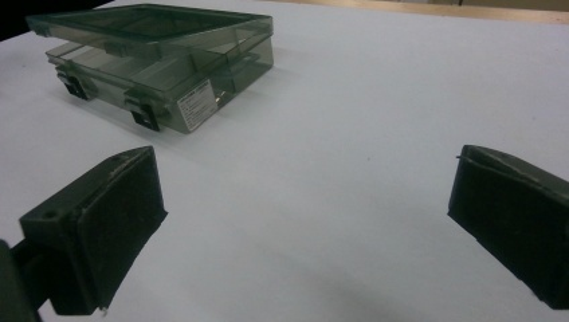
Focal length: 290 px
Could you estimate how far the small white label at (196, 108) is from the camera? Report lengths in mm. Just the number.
230
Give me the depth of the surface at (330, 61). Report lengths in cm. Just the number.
29.5
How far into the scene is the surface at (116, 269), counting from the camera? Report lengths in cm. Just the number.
6.8
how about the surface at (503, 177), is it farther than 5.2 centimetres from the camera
Yep.
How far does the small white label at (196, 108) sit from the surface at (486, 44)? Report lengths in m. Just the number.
0.276
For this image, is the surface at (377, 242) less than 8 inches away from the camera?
Yep.
